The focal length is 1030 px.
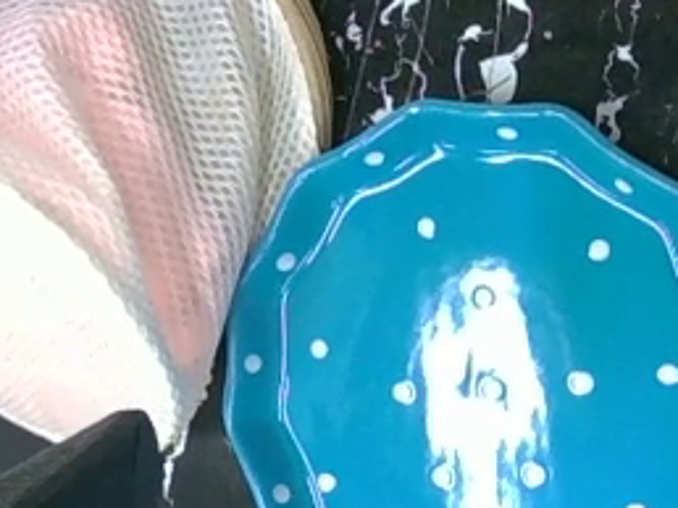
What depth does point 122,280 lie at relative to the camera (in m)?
0.34

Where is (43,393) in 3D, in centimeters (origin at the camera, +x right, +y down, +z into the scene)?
(-10.9, 5.2, 39.4)

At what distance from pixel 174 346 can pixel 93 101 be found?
3.40 inches

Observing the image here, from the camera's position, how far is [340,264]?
38.7 cm

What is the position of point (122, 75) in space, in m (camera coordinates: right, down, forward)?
(-0.073, -0.061, 0.363)

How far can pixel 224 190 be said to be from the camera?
0.37m

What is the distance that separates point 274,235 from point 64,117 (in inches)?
3.37

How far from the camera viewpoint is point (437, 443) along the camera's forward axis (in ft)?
1.21

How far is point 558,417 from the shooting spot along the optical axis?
1.136ft

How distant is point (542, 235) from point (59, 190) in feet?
0.52

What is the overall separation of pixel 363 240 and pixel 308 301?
3.3cm

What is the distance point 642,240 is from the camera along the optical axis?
1.083 feet

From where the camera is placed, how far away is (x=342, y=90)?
0.40 m

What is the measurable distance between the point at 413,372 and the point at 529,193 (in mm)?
78

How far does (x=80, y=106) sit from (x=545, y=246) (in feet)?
0.53

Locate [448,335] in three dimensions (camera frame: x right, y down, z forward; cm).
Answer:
(3.9, 2.9, 36.7)

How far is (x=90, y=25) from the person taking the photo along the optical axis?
0.36m

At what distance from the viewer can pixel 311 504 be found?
39.2 cm
